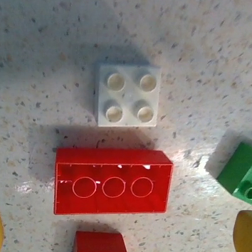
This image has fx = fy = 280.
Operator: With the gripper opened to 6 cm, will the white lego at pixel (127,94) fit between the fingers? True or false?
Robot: True.
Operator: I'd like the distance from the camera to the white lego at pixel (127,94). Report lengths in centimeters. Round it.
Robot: 14 cm.
